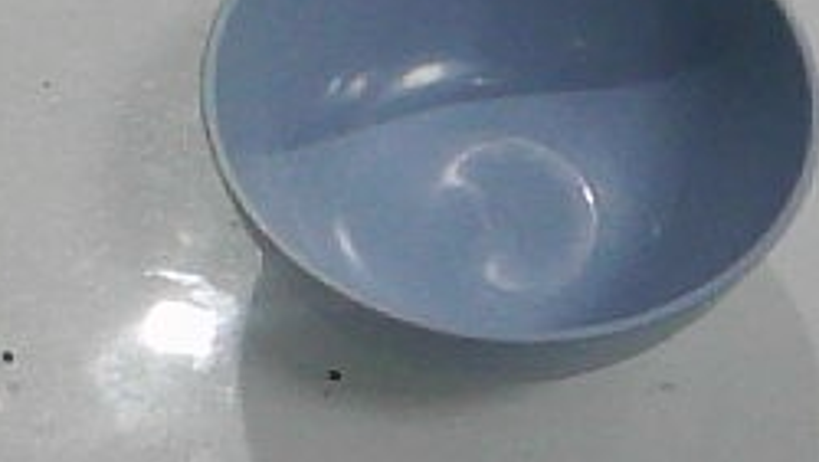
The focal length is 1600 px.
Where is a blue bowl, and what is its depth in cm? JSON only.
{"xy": [509, 99], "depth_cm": 41.5}
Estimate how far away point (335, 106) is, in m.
0.410
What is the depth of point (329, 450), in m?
0.370
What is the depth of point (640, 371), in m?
0.379
